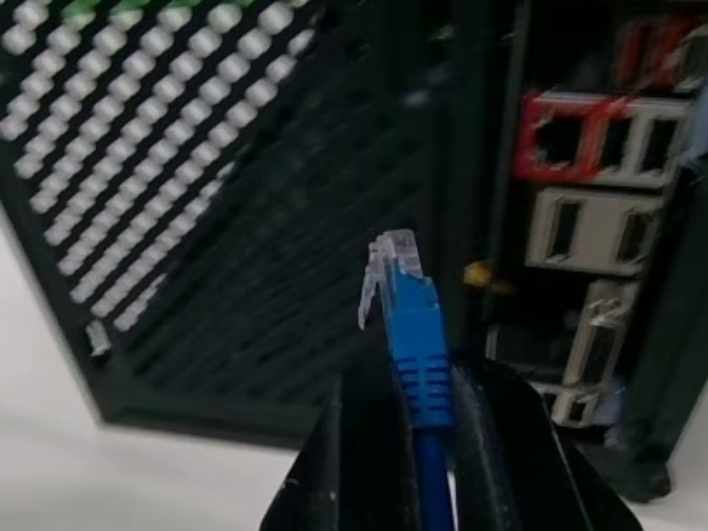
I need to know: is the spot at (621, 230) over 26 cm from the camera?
nope
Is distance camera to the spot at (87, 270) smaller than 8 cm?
nope
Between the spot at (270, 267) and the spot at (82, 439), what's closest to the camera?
the spot at (270, 267)
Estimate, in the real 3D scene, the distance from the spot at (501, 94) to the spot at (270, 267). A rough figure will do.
8 cm
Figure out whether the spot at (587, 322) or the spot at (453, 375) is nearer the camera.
the spot at (453, 375)
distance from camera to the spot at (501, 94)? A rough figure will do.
14 cm
